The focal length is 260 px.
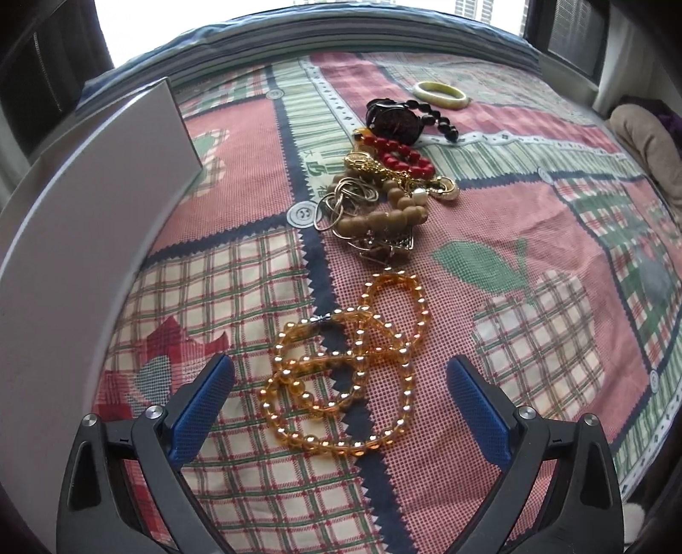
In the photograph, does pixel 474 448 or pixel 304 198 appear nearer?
pixel 474 448

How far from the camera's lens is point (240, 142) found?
22.4 centimetres

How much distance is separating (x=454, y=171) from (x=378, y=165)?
0.237ft

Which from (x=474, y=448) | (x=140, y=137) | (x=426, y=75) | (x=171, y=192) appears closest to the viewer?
(x=474, y=448)

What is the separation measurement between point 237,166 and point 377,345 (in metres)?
0.188

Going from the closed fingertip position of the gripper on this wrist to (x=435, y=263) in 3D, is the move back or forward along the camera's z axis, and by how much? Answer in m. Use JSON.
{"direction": "forward", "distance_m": 0.019}

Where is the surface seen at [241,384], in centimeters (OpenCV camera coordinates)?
(-4.8, 5.1, 11.8)

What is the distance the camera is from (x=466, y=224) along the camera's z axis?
0.537 ft

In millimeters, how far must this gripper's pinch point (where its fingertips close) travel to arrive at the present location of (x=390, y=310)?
35

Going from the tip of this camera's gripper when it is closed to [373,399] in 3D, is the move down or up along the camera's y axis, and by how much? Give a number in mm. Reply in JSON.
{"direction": "down", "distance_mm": 20}

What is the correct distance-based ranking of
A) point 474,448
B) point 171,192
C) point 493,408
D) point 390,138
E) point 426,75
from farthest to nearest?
1. point 426,75
2. point 390,138
3. point 171,192
4. point 474,448
5. point 493,408

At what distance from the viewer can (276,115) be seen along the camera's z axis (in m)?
0.248

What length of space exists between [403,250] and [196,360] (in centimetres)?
13.0

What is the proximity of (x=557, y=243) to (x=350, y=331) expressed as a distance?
0.177m

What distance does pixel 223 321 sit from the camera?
13.4 centimetres

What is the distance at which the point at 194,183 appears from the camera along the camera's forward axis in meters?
0.196

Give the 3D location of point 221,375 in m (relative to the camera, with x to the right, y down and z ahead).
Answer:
(-0.050, 0.039, 0.098)

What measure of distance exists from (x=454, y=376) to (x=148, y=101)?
0.821ft

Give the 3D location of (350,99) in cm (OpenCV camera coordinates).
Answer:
(1.4, -22.4, 26.6)

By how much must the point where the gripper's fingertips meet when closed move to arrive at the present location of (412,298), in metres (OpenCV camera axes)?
(0.041, -0.026, 0.010)

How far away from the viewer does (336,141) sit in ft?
0.703

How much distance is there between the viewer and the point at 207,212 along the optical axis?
0.584 ft

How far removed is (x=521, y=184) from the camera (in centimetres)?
18.5

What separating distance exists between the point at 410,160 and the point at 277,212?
115 millimetres

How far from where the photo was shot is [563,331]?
12.1 centimetres

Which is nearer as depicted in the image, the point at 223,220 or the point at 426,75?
the point at 223,220

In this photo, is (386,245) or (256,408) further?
(386,245)
